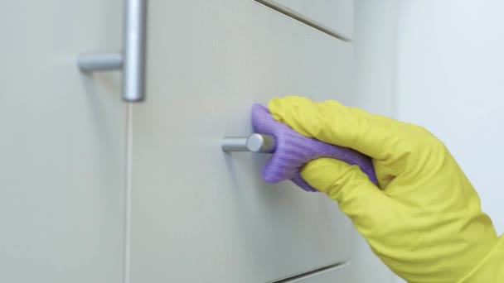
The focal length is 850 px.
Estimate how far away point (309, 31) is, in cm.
61.2
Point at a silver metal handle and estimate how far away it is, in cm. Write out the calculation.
Location: (249, 143)
Edges: (222, 144), (275, 143)
Size in pixels = √((275 − 222)² + (144 − 143)²) = 53 px
True size ≈ 3.1 cm
Distance = focal length × true size ÷ size in pixels = 850 × 3.1 ÷ 53 = 49.7 cm
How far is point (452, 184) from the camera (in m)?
0.522
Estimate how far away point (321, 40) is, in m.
0.630
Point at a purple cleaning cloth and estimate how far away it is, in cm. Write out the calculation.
Location: (300, 151)
Edges: (252, 126), (375, 177)
Size in pixels = √((375 − 252)² + (177 − 126)²) = 133 px
True size ≈ 8.1 cm
Distance = focal length × true size ÷ size in pixels = 850 × 8.1 ÷ 133 = 51.8 cm
